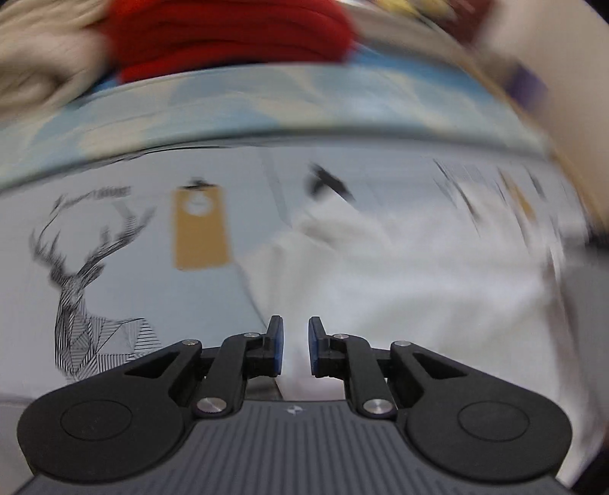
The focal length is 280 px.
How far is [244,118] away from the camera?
405 millimetres

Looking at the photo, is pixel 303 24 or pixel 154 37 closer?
pixel 154 37

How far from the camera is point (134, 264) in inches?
10.24

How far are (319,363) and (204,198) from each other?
27.2 centimetres

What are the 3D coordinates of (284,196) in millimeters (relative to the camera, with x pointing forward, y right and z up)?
(341, -16, 71)

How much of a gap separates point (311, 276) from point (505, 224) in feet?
1.202

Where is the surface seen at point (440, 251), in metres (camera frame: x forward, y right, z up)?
(0.332, 0.184, 0.005)

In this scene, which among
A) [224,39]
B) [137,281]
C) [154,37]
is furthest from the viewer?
[224,39]

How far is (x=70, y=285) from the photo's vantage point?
23.2cm

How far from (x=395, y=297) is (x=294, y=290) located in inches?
4.21

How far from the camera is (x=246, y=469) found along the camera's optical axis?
0.041 m

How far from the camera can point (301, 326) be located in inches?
9.95

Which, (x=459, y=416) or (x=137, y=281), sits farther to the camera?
(x=137, y=281)

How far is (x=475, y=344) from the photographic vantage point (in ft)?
0.844

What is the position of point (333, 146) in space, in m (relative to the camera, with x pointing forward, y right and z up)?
(0.415, 0.057, 0.168)

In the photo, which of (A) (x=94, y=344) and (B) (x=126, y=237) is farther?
(B) (x=126, y=237)

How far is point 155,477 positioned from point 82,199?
38.2cm

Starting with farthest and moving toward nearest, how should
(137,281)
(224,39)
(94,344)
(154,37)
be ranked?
(224,39)
(154,37)
(137,281)
(94,344)

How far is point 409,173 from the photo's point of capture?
409mm

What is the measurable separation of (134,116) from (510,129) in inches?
40.08

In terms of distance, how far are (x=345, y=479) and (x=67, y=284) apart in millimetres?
322

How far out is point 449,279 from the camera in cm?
30.7

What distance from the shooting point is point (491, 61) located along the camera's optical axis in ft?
3.223
